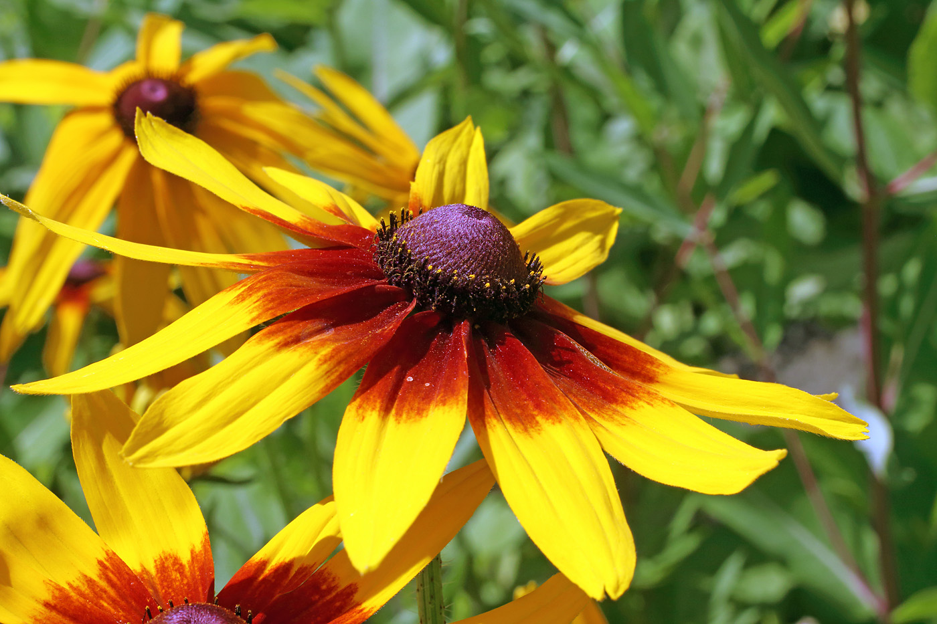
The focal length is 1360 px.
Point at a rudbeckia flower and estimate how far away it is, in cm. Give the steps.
Position in the image: (440, 359)
Edge pixels: (20, 208), (859, 437)
Size in the image = √((859 - 20)² + (437 - 208)²) = 870 px
Actual size ≈ 9.7 cm
Depth = focal length · actual size / size in the image = 1360 · 9.7 / 870 = 15.2 cm
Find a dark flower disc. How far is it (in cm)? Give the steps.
Position in the image: (459, 263)
Edge pixels: (377, 235), (538, 291)
Size in the image = √((538 - 377)² + (291 - 235)²) = 170 px
Actual size ≈ 2.1 cm
Depth = focal length · actual size / size in the image = 1360 · 2.1 / 170 = 16.8 cm
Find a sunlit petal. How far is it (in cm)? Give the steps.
Position in the image: (549, 465)
Edge pixels: (478, 330), (616, 596)
Size in the image = √((616 - 478)² + (596 - 330)²) = 300 px
Actual size ≈ 3.1 cm
Depth = focal length · actual size / size in the image = 1360 · 3.1 / 300 = 14.1 cm
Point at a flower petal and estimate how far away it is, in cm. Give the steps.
Position in the image: (217, 322)
Edge pixels: (18, 390), (372, 263)
Size in the image = √((372 - 18)² + (390 - 263)²) = 376 px
Actual size ≈ 4.1 cm
Depth = focal length · actual size / size in the image = 1360 · 4.1 / 376 = 14.8 cm
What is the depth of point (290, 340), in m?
0.15
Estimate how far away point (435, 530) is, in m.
0.14
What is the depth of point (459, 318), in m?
0.17
